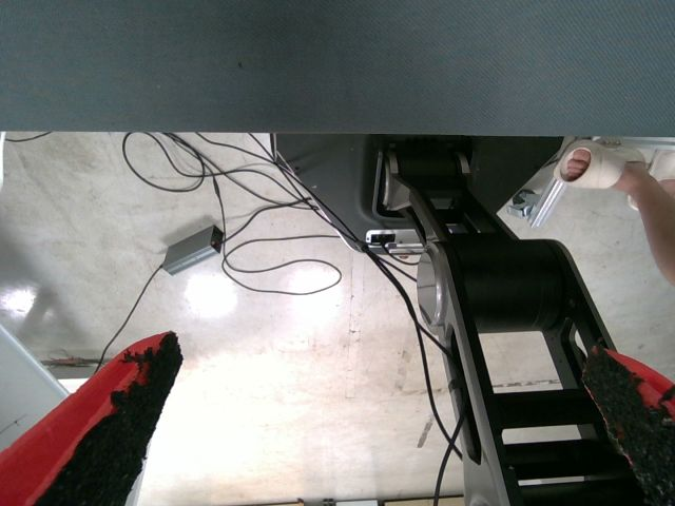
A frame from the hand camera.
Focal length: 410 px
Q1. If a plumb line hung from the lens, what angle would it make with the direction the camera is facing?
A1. 44 deg

